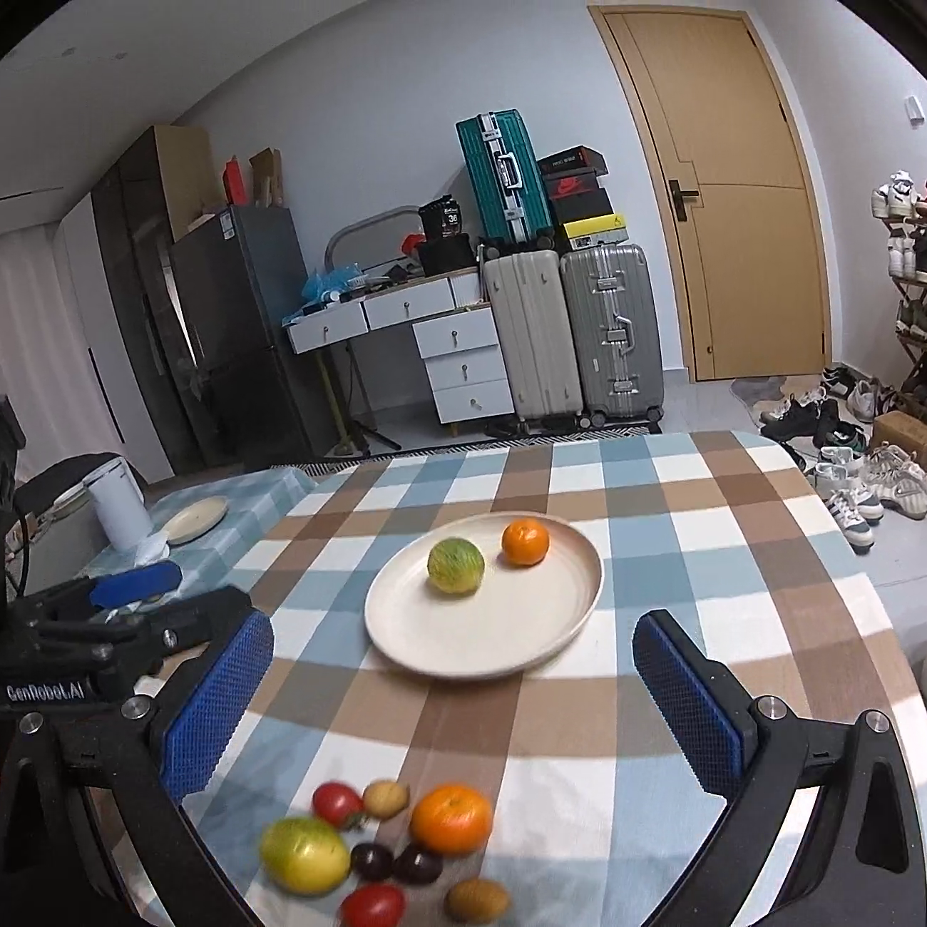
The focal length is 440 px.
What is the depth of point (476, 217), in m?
1.688
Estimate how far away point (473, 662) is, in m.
0.306
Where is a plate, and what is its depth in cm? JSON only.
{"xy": [525, 612], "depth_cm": 33.9}
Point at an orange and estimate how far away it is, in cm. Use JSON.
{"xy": [451, 822], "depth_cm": 17.1}
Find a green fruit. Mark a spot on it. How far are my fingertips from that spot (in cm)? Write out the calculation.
Where the fingertips would meet: at (456, 614), depth ~ 12.9 cm
Green fruit: at (454, 565), depth ~ 35.6 cm
Forward = object depth - fingertip depth = 35.6 - 12.9 = 22.7 cm
Right of the fingertips ~ 0.0 cm
Down from the fingertips ~ 2.2 cm
Total distance = sqrt(forward**2 + right**2 + down**2) = sqrt(22.7**2 + 0.0**2 + 2.2**2) = 22.8 cm
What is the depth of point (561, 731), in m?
0.240
